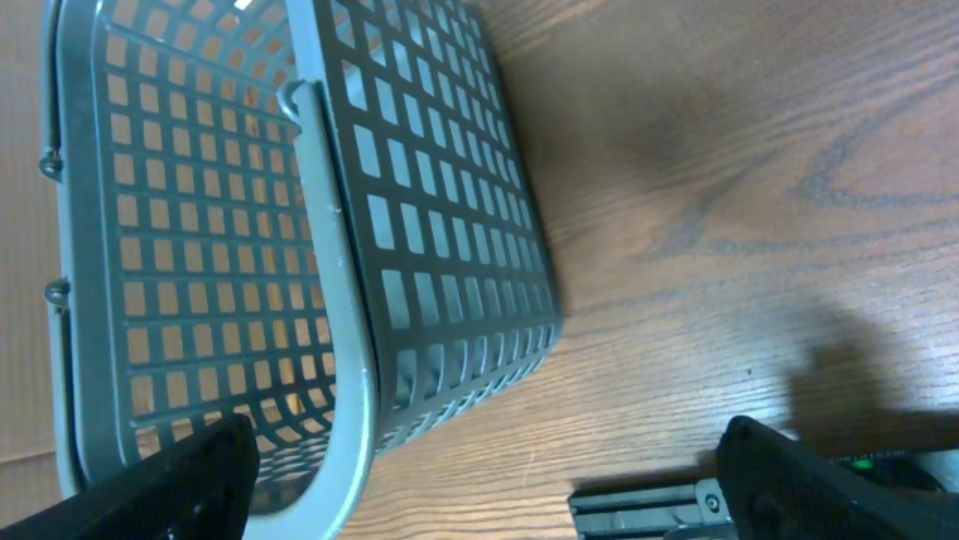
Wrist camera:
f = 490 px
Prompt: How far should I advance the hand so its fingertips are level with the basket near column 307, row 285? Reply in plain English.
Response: 35 cm along the approach axis.

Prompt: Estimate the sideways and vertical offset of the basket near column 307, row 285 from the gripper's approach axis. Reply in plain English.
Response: The gripper should go 17 cm to the left and 15 cm down.

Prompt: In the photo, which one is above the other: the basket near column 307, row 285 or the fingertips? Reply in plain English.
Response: The basket near column 307, row 285 appears above the fingertips in the photo.

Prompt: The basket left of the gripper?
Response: Yes

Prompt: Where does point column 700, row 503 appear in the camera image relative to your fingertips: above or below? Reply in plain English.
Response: In the camera image, point column 700, row 503 is below the fingertips.

